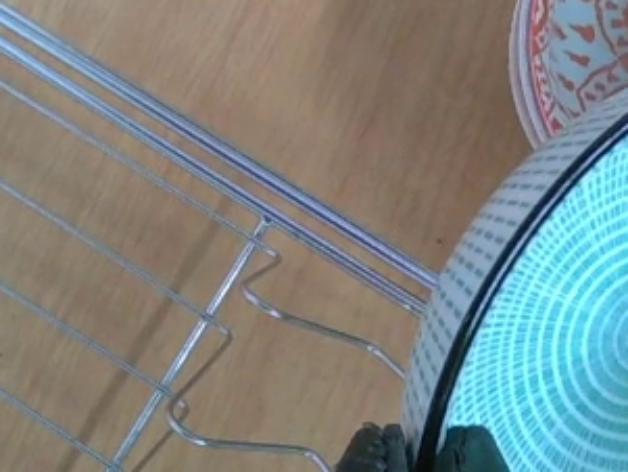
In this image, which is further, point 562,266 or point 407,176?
point 407,176

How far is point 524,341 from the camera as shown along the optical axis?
133 mm

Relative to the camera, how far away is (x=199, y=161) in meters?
0.316

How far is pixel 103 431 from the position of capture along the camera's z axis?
324 mm

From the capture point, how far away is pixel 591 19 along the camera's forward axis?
0.242m

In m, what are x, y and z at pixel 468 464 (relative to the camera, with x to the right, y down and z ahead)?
(0.015, 0.022, 0.079)

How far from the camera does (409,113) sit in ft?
1.011

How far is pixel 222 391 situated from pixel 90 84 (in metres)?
0.127

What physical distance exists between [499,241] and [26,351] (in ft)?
0.886

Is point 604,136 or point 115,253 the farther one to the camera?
point 115,253

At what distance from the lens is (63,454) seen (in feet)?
1.067

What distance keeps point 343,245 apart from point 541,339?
17.9 centimetres

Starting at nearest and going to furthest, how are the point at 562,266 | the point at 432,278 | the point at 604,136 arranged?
1. the point at 604,136
2. the point at 562,266
3. the point at 432,278

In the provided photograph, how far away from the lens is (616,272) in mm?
137

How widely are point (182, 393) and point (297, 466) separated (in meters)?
0.051

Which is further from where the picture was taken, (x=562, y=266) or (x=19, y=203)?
(x=19, y=203)

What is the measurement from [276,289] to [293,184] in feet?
0.131

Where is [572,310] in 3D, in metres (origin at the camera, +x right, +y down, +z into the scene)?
(0.044, 0.013, 0.137)

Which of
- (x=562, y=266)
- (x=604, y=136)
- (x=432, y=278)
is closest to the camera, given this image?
(x=604, y=136)

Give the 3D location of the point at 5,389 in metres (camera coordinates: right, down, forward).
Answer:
(-0.115, 0.057, 0.327)

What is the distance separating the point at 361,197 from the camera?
0.311 metres

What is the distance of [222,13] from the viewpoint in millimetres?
314

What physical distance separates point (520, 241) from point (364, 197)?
223 mm
